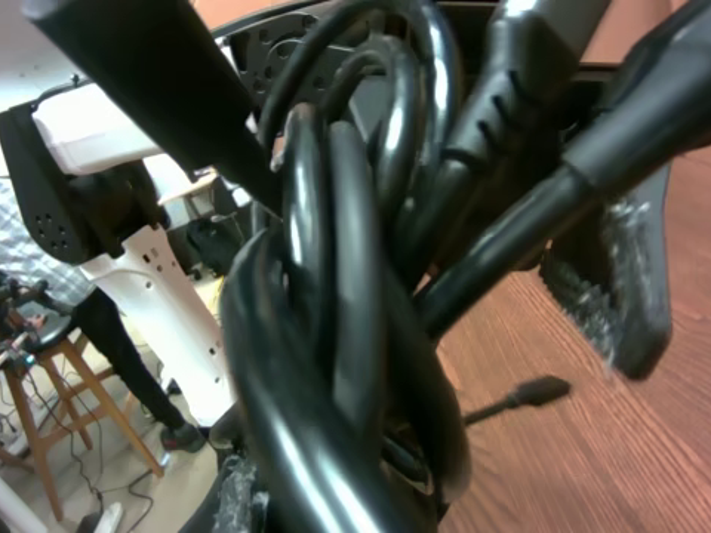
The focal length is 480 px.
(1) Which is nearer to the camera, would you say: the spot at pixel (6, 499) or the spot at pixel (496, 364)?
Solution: the spot at pixel (496, 364)
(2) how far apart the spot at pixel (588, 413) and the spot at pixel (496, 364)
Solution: 12.9 centimetres
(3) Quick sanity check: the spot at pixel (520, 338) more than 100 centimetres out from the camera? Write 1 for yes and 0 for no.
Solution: 0
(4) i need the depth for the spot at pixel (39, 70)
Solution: 323.1 centimetres
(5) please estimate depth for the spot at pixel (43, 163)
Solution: 32.8 centimetres
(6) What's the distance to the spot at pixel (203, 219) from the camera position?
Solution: 340.5 centimetres
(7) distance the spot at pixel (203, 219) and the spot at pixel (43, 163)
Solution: 321.0 centimetres
